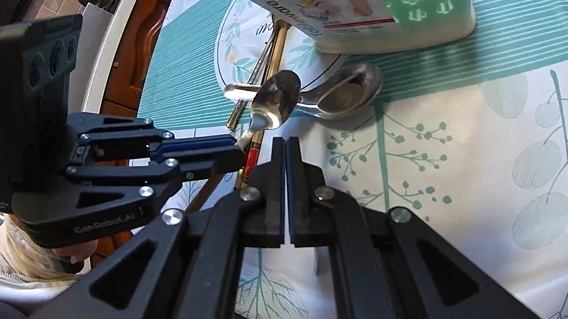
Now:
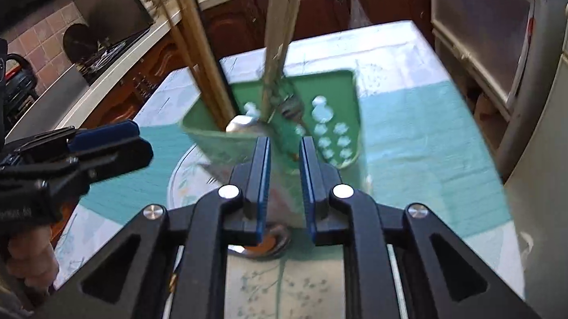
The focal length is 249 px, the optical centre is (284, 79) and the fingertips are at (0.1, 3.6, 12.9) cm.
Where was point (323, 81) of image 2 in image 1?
out of view
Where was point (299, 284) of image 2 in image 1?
[410, 136]
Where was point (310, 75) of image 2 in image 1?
out of view
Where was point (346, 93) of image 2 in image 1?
out of view
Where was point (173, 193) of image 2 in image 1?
[220, 65]
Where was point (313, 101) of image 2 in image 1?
out of view
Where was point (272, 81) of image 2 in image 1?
out of view
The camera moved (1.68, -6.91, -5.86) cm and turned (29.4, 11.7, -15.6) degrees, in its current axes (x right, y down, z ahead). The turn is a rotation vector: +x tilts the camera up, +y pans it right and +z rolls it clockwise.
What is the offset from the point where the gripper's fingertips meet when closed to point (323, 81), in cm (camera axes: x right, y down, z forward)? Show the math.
Same point in image 1: out of view, so can't triangulate
Estimated depth ≈ 18.2 cm
Right of the camera = (x - centre x) * depth / focal length = (323 - 284) * 18.2 / 249 = 2.9 cm
Down from the camera = (y - centre y) * depth / focal length = (81 - 79) * 18.2 / 249 = 0.1 cm
From the fingertips = (right, down, depth) - fingertips = (2.9, 0.1, 18.2) - (0.1, 3.6, 12.9) = (2.8, -3.5, 5.3) cm
Between the fingers? no
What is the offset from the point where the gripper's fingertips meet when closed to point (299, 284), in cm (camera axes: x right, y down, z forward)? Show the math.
Same point in image 1: (410, 136)
Lens distortion: too large to triangulate
Estimated depth ≈ 16.6 cm
Right of the camera ≈ 1.4 cm
Down from the camera ≈ 18.4 cm
From the fingertips = (right, down, depth) - fingertips = (1.4, 18.4, 16.6) - (0.1, 3.6, 12.9) = (1.3, 14.8, 3.7) cm
Between the fingers? no
